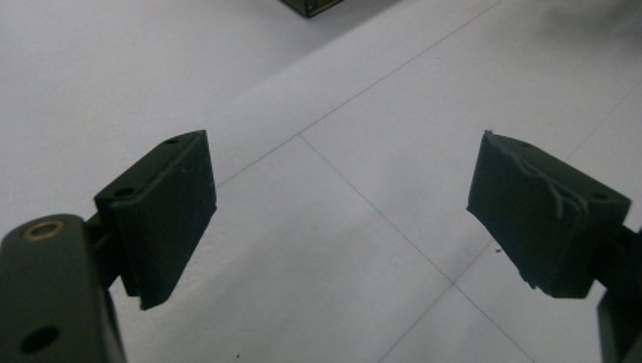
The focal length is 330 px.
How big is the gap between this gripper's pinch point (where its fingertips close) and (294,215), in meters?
0.038

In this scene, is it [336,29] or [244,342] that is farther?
[336,29]

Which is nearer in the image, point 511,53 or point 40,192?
point 40,192

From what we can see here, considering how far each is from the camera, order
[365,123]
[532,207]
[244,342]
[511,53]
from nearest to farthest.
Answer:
[532,207] < [244,342] < [365,123] < [511,53]

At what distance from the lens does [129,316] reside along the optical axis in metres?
0.116

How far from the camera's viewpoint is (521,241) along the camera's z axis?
79 millimetres

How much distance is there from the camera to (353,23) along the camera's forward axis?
199 mm

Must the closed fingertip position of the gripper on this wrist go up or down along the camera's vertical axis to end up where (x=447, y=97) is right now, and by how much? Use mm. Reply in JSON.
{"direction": "up", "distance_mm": 39}

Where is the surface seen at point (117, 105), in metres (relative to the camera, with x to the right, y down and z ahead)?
(-0.103, -0.039, 0.166)

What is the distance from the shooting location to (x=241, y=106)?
0.544ft

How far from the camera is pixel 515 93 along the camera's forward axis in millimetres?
171

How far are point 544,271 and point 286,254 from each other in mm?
84

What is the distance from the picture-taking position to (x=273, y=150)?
0.153 m

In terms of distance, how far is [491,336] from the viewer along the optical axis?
11.4cm

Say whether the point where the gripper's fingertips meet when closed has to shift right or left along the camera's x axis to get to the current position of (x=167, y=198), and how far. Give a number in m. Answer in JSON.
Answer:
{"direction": "left", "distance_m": 0.039}

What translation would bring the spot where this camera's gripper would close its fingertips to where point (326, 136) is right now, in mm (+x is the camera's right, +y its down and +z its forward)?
(-2, -17, 49)

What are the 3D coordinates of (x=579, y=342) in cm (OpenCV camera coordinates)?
(9.0, 5.6, 11.4)

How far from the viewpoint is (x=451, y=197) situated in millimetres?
141

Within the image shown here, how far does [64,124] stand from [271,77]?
0.104m

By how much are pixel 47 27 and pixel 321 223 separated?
0.205 metres

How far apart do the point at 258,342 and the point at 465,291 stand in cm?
7.7

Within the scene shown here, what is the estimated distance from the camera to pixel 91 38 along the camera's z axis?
0.191 metres

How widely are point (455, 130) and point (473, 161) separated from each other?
18mm

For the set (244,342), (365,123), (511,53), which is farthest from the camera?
(511,53)

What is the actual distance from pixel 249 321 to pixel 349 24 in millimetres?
171

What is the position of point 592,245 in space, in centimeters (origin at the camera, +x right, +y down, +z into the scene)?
(5.4, 1.3, 6.5)

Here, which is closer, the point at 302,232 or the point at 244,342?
the point at 244,342
